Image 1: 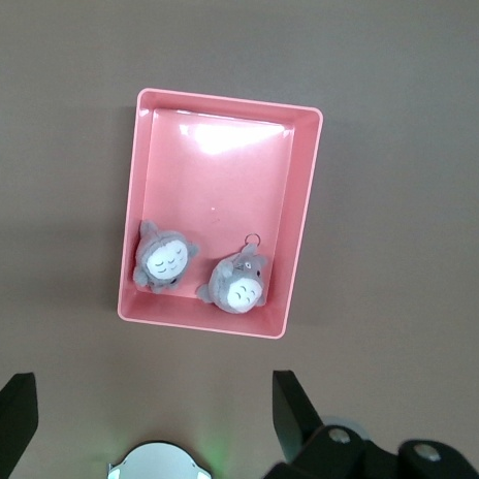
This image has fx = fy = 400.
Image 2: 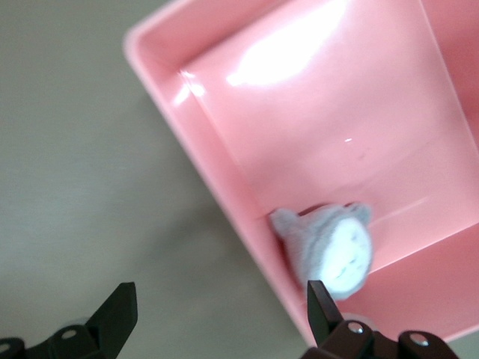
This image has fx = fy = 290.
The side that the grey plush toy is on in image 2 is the right.
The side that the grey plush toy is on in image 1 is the left.
